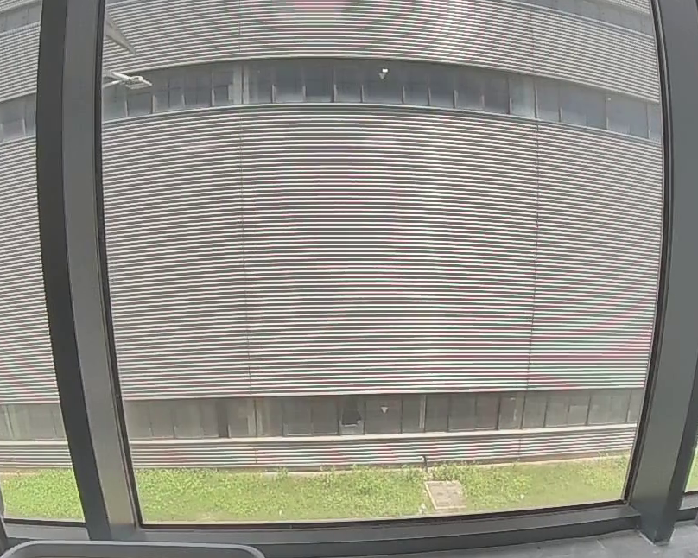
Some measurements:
estimated depth of the spot at pixel <375, 529>: 102.5 cm.
depth reading for the spot at pixel <307, 184>: 101.6 cm.
the spot at pixel <196, 96> camera depth: 98.3 cm.
spatial distance the spot at pixel <307, 184> to the spot at pixel <375, 529>: 85.7 cm.
